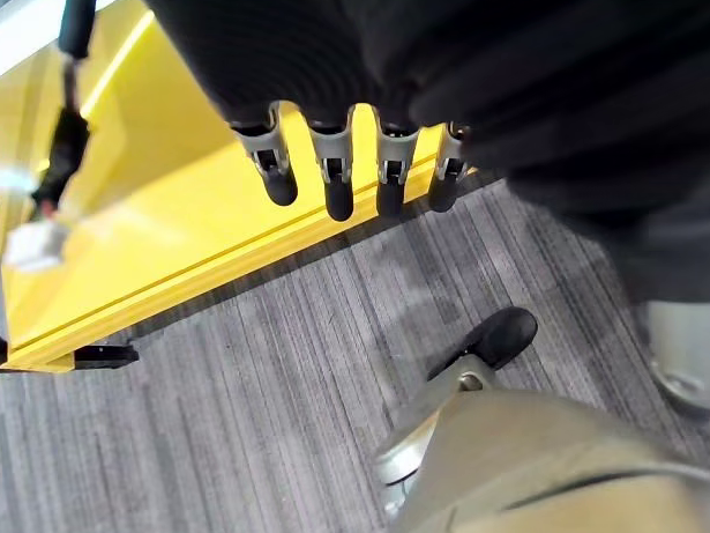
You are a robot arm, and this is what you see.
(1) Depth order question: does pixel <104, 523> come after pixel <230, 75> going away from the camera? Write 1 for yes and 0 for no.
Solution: 1
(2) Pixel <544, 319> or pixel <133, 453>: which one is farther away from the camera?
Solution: Comparing pixel <544, 319> with pixel <133, 453>, the object at greater depth is pixel <133, 453>.
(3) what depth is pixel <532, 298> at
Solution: The distance from the camera to pixel <532, 298> is 0.543m.
